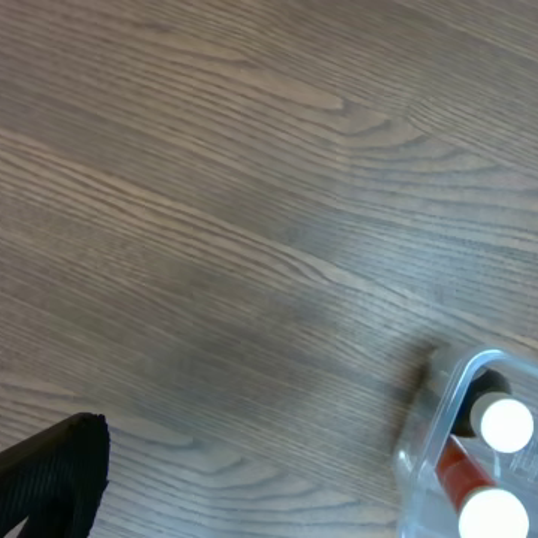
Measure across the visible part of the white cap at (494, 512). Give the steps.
Physical size ≈ 3.2 cm
Endpoints: (461, 512), (525, 512)
Size in pixels = 525 - 461 = 64 px
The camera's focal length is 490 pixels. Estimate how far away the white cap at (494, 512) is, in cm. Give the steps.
Distance = focal length * physical size / size in pixels = 490 * 3.2 / 64 = 24.5 cm
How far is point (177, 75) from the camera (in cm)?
36.9
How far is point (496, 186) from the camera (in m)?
0.384
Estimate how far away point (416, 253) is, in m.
0.378
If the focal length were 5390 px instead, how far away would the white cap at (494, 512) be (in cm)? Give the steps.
Distance = focal length * physical size / size in pixels = 5390 * 3.2 / 64 = 269.5 cm
